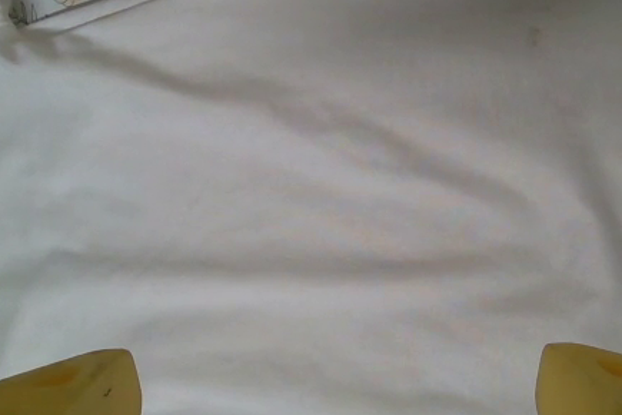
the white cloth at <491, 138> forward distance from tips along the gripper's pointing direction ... 9 cm
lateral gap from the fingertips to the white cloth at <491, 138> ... Right 5 cm
